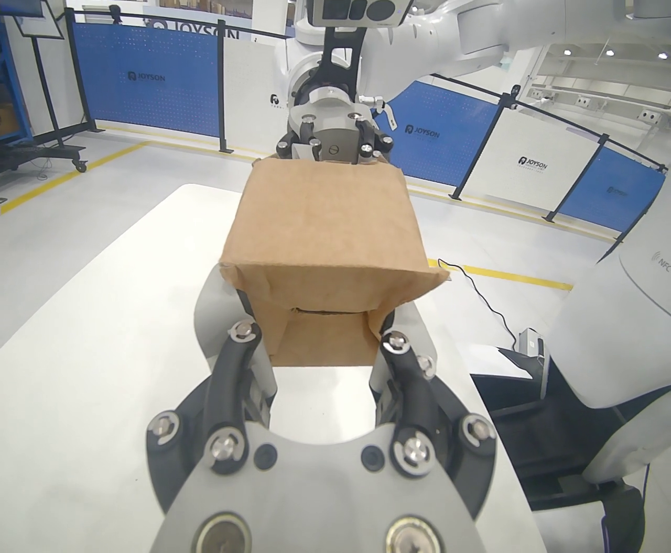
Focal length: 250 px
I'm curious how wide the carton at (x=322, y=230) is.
~3.0 inches
